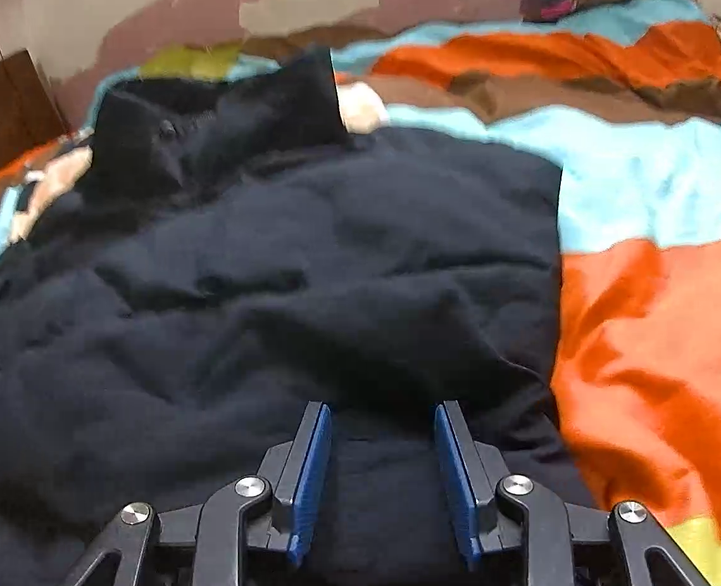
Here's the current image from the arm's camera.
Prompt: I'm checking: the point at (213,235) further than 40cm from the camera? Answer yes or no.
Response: No.

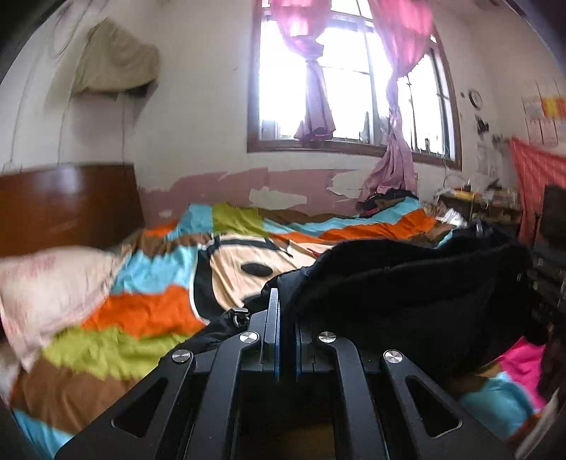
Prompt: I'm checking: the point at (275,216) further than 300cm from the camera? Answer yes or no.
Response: No.

